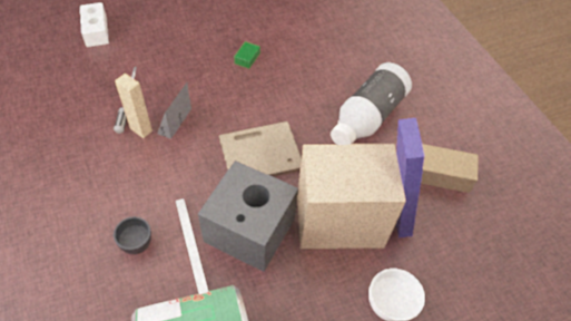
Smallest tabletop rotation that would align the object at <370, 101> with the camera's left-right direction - 53°
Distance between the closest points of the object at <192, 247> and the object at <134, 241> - 4 cm
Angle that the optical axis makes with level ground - 54°
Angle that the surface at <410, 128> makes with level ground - 10°
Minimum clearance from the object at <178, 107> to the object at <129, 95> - 1 cm
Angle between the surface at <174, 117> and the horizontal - 90°
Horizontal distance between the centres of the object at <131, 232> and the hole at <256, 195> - 15 cm
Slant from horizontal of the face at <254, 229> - 0°
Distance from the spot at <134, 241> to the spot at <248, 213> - 15 cm
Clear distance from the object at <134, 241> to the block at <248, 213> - 6 cm
